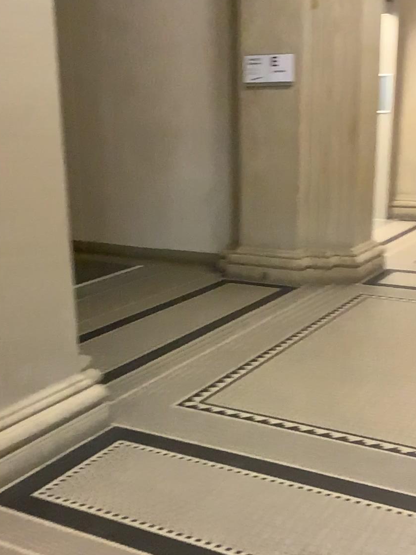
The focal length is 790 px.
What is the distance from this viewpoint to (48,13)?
3.21m

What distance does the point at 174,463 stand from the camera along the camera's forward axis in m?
3.32

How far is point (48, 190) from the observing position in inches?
131

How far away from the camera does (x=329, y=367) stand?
4.44 metres

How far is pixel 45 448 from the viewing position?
3.36 meters

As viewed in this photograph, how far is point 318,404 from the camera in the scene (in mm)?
3930

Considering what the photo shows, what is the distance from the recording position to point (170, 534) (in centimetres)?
277

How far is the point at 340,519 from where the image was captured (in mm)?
2858

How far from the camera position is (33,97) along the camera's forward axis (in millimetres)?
3190
